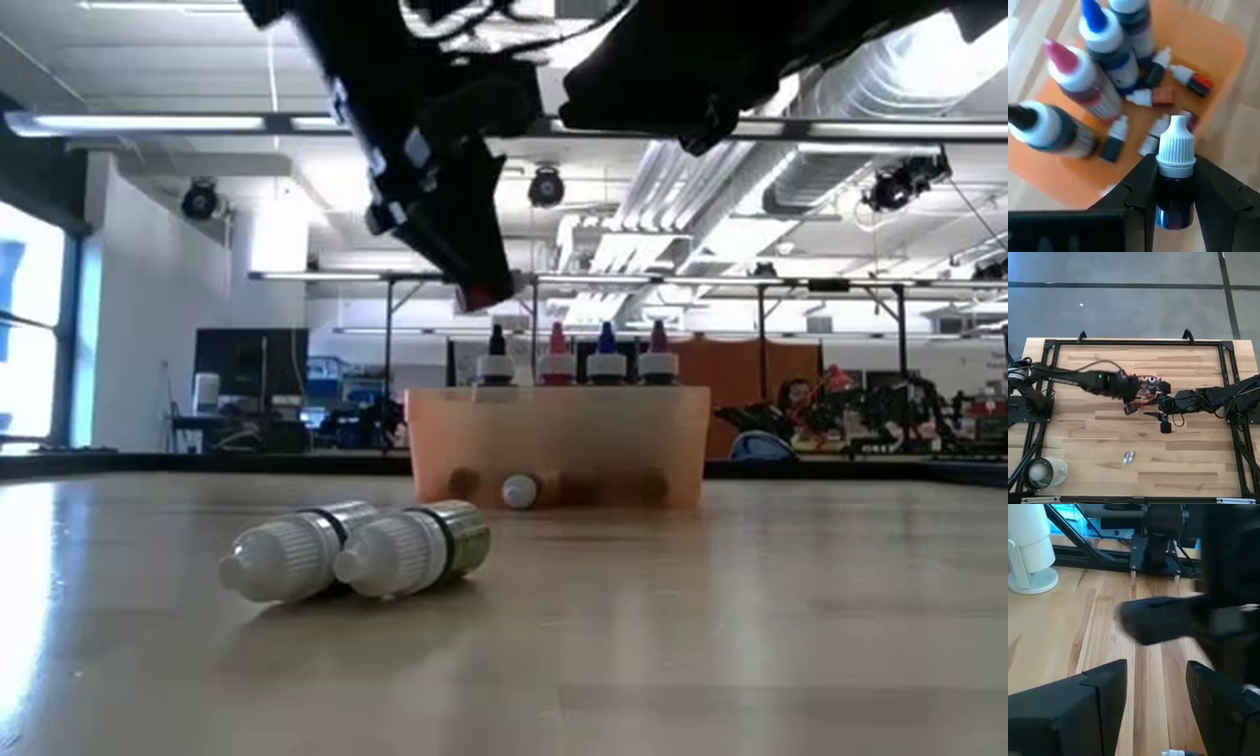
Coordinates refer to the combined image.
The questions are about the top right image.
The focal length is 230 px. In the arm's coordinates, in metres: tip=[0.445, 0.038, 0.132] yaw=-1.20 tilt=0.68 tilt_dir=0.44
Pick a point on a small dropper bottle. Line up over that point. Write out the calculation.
Small dropper bottle: at (1174, 164)
Where the gripper would land: (1179, 167)
Gap right in the picture: about -0.003 m
Gap up in the picture: about -0.002 m
Picture right, in the arm's axes = (cos(yaw), sin(yaw)) = (cos(-1.20), sin(-1.20)) = (0.362, -0.932)
Picture up, in the arm's axes = (-sin(yaw), cos(yaw)) = (0.932, 0.362)
Move = gap right * picture right + gap up * picture up = -0.003 * (0.362, -0.932) + (-0.002) * (0.932, 0.362) = (-0.003, 0.002) m
Target = tip + move = (0.445, 0.038) + (-0.003, 0.002) = (0.442, 0.040) m
Distance to move = sqrt((-0.003)^2 + 0.002^2) = 0.004 m
Lined up to begin with (within 0.02 m)? 0.004 < 0.02, so yes
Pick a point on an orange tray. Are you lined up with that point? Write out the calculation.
Orange tray: at (1220, 52)
Where the gripper would land: (1179, 167)
Gap right in the picture: about 0.051 m
Gap up in the picture: about 0.143 m
Picture right, in the arm's axes = (cos(yaw), sin(yaw)) = (cos(-1.20), sin(-1.20)) = (0.362, -0.932)
Picture up, in the arm's axes = (-sin(yaw), cos(yaw)) = (0.932, 0.362)
Move = gap right * picture right + gap up * picture up = 0.051 * (0.362, -0.932) + 0.143 * (0.932, 0.362) = (0.152, 0.004) m
Target = tip + move = (0.445, 0.038) + (0.152, 0.004) = (0.597, 0.042) m
Distance to move = sqrt(0.152^2 + 0.004^2) = 0.152 m
Lined up (within 0.02 m)? 0.152 >= 0.02, so no
